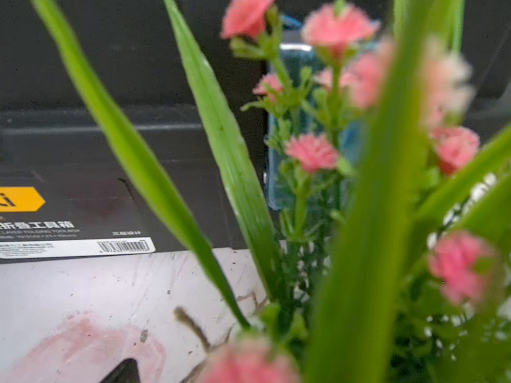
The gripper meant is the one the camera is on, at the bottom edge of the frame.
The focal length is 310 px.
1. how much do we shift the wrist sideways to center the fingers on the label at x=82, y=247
Left 112 mm.
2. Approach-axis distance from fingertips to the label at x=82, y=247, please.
Approx. 85 mm.
